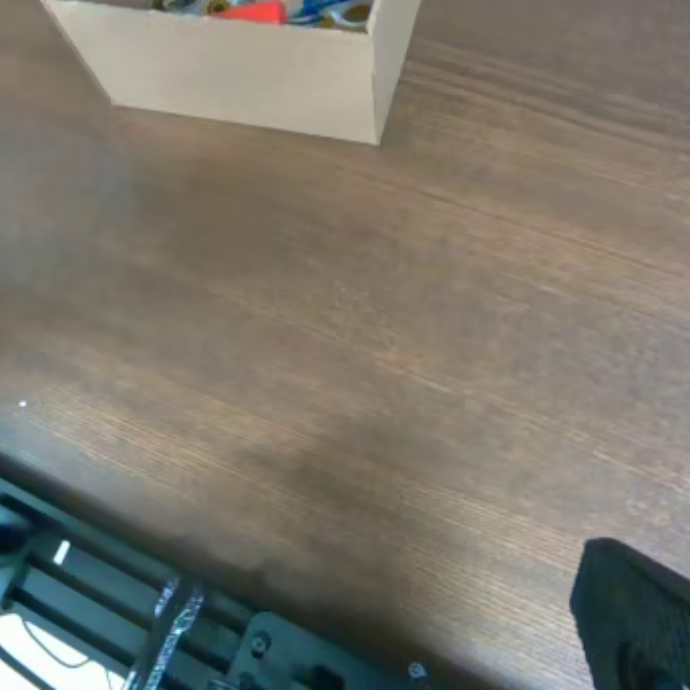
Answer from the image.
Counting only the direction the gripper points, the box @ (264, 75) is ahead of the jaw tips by 12.6 inches.
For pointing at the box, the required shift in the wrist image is up.
